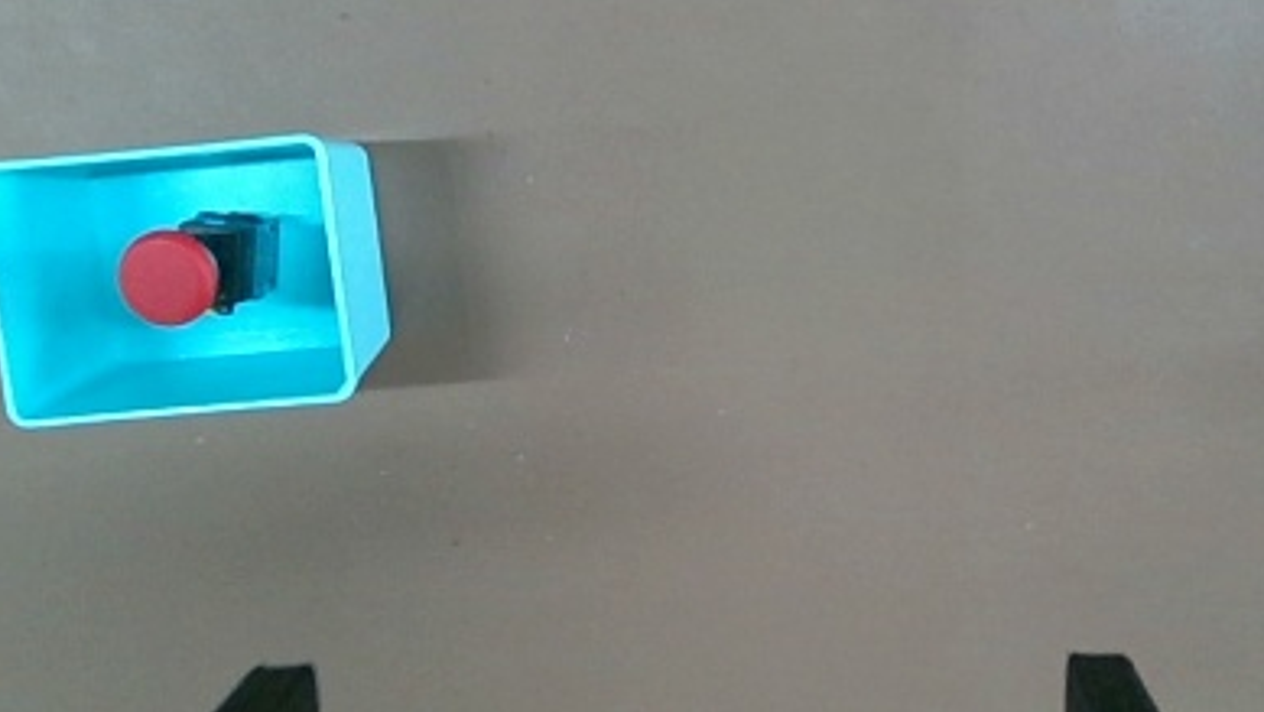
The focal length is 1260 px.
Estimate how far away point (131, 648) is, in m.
0.595
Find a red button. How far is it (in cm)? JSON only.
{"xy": [167, 264], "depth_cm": 48.9}
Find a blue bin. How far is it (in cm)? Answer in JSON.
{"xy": [60, 216], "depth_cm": 54.2}
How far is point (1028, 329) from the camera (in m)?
0.570
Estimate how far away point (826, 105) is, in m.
0.558
